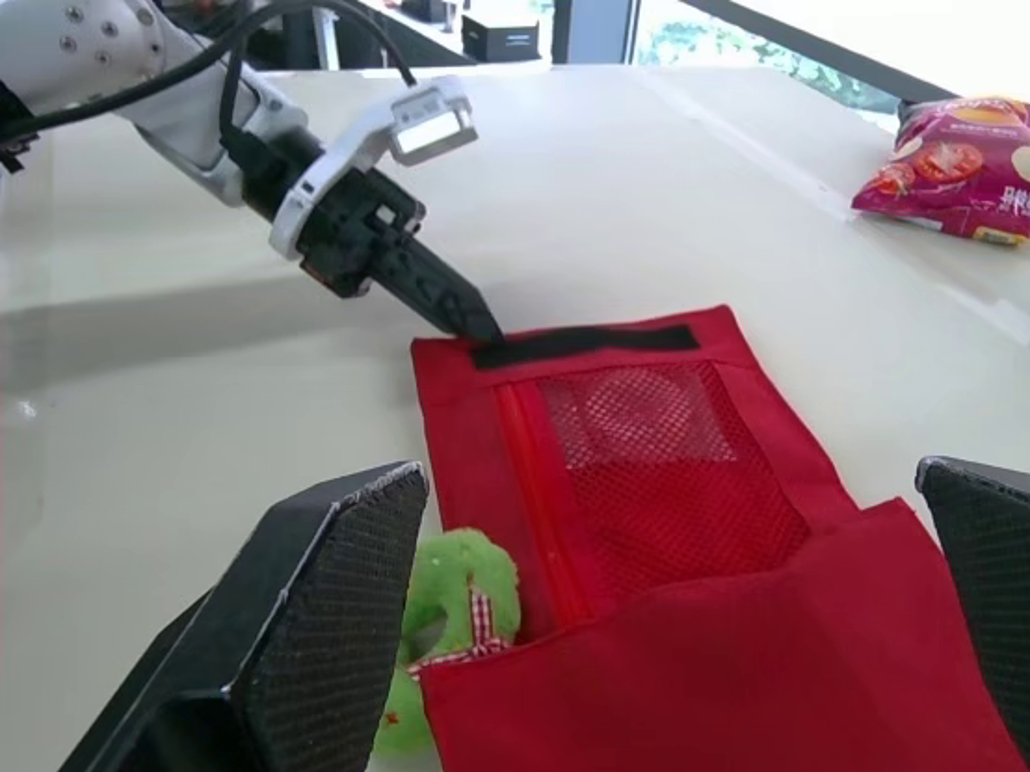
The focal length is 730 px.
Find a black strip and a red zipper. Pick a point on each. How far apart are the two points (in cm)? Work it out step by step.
Black strip: at (564, 343), depth ≈ 39.4 cm
Red zipper: at (567, 596), depth ≈ 26.8 cm
Offset across the image ≈ 11.0 cm
Depth offset = 39.4 - 26.8 = 12.6 cm
Distance = √(offset across the image² + depth offset²) = √(11.0² + 12.6²) = 16.7 cm
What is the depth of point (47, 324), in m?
0.36
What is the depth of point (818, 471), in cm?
33.7
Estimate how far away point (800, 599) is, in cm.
25.9
